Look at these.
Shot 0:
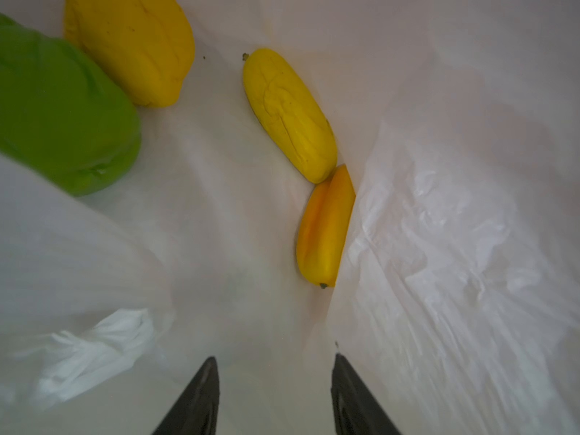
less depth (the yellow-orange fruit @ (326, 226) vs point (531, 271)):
Point (531, 271)
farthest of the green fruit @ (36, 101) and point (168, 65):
Point (168, 65)
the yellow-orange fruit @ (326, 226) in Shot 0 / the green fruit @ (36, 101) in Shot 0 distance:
18.4 centimetres
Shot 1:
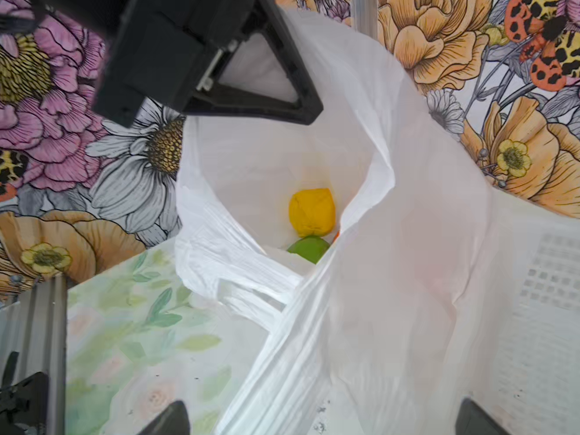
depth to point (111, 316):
47.5 centimetres
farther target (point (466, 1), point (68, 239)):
Point (68, 239)
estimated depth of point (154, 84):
11.3 centimetres
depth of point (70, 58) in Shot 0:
11.4 centimetres
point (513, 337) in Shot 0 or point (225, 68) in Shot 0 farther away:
Point (225, 68) in Shot 0
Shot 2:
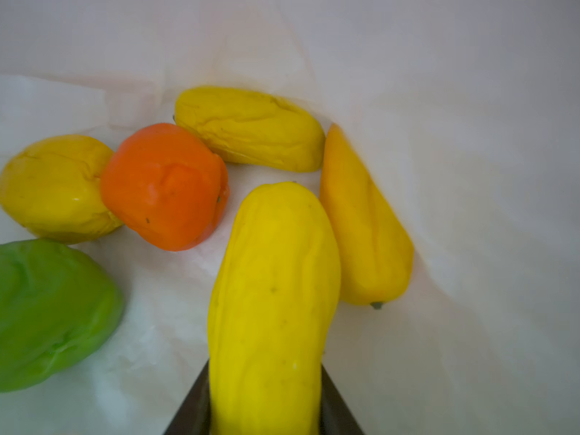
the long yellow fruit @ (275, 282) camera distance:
7.7 centimetres
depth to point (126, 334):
13.5 centimetres
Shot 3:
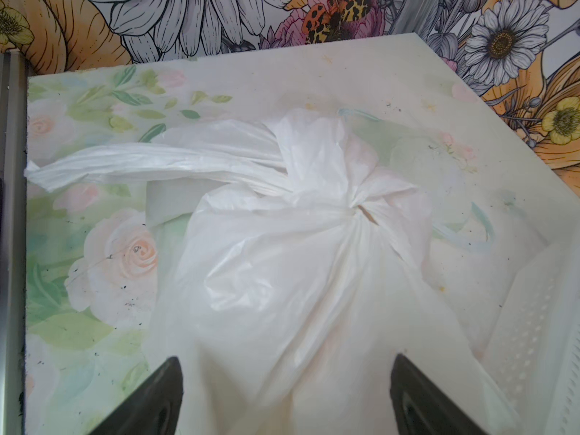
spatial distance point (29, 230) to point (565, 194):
70.7 centimetres
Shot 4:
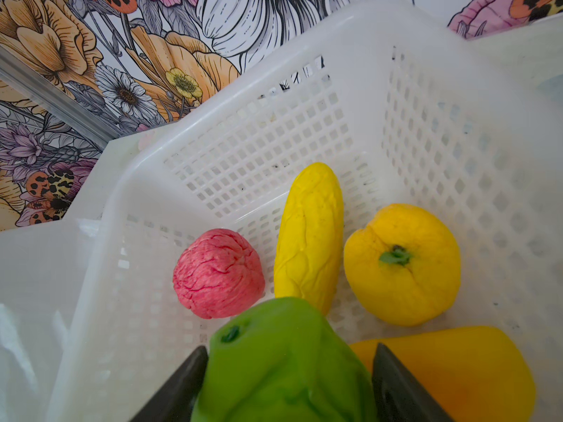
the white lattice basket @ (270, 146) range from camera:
23.7 centimetres
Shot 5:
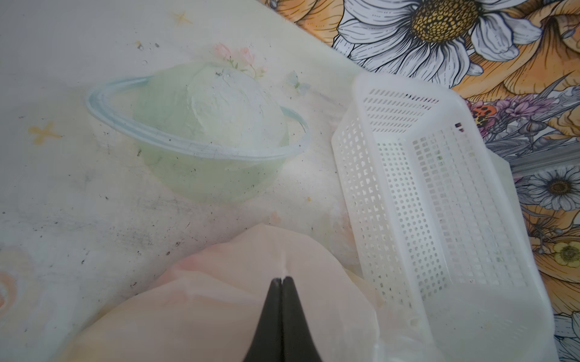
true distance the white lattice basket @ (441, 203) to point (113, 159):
49.9 centimetres
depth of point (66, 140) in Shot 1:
51.5 centimetres
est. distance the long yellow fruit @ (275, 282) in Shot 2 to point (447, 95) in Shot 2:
21.7 centimetres
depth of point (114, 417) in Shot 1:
34.7 centimetres
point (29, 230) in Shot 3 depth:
24.3 centimetres
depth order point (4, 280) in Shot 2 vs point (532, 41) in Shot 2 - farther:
Point (532, 41) in Shot 2
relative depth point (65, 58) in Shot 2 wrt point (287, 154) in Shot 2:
12.0 centimetres
